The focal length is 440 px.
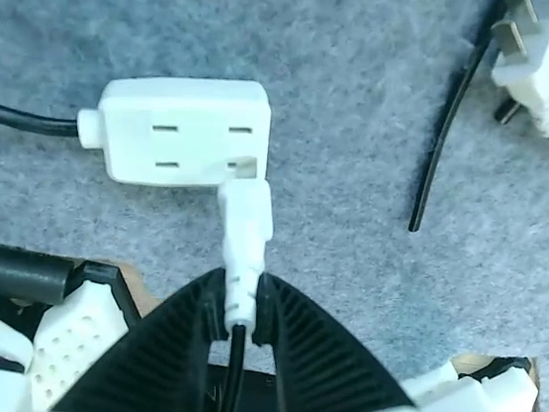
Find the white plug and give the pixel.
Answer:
(245, 228)

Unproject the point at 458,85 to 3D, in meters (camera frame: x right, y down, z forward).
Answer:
(0.062, -0.040, 0.150)

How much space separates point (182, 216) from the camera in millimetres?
168

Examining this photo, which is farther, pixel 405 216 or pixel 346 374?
pixel 405 216

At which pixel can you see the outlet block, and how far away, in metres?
(185, 130), 0.129 metres

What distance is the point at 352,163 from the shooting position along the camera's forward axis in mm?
163

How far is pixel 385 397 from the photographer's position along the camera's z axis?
8.4 cm

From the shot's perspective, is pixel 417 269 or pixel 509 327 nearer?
pixel 417 269

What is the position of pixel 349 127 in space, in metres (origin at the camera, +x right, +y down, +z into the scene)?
(0.026, -0.027, 0.155)

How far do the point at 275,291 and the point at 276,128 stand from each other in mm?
60

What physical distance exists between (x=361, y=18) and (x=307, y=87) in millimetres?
26

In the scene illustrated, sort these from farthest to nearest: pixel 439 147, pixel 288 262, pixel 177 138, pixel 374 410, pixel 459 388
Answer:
pixel 459 388 > pixel 288 262 > pixel 439 147 > pixel 177 138 > pixel 374 410

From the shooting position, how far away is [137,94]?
0.123 meters

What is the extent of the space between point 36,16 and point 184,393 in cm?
11.0

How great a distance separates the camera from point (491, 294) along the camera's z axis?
0.694ft

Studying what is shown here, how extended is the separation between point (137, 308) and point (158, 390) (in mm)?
115

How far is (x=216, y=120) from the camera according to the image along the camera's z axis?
12.8cm

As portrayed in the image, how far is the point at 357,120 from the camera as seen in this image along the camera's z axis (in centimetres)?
15.4

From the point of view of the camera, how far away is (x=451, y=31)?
0.458ft
